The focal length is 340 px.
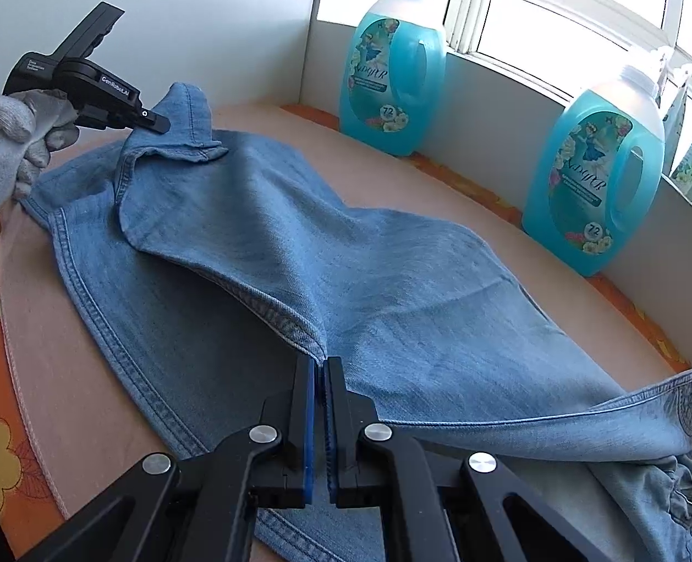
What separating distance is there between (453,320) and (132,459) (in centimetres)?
20.4

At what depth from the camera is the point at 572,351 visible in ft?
0.707

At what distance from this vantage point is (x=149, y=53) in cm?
32.3

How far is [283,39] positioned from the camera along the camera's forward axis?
47.4 cm

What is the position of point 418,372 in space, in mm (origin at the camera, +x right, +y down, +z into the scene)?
(40, 50, 179)

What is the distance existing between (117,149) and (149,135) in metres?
0.130

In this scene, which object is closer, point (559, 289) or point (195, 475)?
point (195, 475)

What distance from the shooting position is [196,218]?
0.238 meters

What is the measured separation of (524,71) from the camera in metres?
0.889

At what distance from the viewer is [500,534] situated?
0.146 ft

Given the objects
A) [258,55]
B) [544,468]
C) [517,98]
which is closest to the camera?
[544,468]

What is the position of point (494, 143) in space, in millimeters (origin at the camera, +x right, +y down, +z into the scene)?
(223, -201, 441)

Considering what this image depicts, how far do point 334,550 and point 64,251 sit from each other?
0.899 ft

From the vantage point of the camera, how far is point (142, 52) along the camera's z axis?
0.314m

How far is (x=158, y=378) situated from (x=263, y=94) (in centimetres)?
52.5

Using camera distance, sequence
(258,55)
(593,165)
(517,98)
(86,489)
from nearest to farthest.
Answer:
(86,489) < (593,165) < (517,98) < (258,55)

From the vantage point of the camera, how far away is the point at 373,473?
68mm

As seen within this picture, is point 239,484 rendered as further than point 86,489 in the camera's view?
No

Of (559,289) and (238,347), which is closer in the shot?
(238,347)

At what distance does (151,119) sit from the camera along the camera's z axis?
0.231 m

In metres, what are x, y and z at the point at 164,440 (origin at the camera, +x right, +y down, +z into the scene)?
(-0.091, 0.083, 0.143)

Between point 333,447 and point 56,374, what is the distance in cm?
18.4

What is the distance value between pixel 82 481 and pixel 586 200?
1.705 feet
